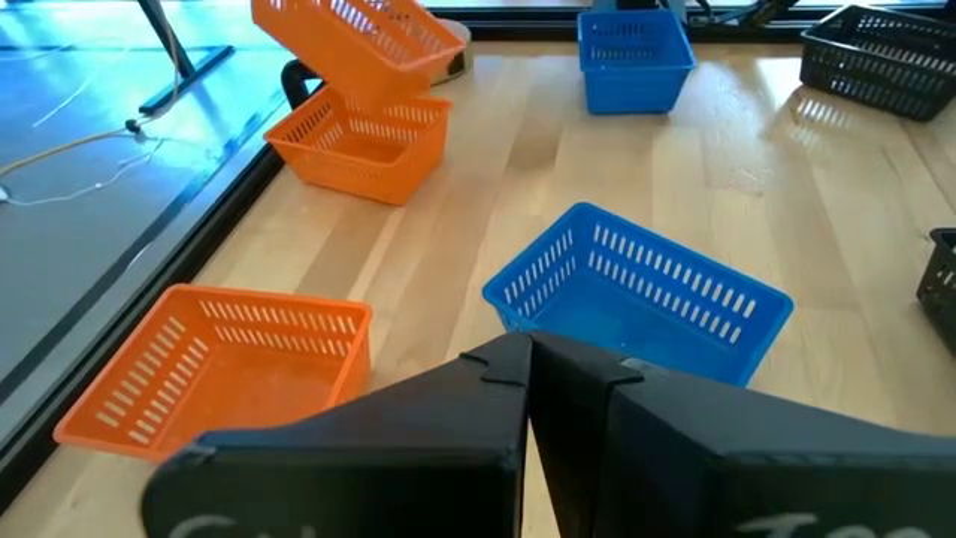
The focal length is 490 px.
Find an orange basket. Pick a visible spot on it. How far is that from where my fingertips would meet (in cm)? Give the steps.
Where the fingertips would meet: pixel (527, 357), depth ≈ 11.0 cm
Orange basket: pixel (236, 359), depth ≈ 35.8 cm
Forward = object depth - fingertip depth = 35.8 - 11.0 = 24.8 cm
Right of the fingertips ≈ -19.3 cm
Down from the fingertips ≈ 4.5 cm
Distance = sqrt(forward^2 + right^2 + down^2) = sqrt(24.8^2 + (-19.3)^2 + 4.5^2) = 31.7 cm
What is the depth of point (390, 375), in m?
0.342
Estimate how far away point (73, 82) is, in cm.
286.3
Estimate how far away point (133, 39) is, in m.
3.243
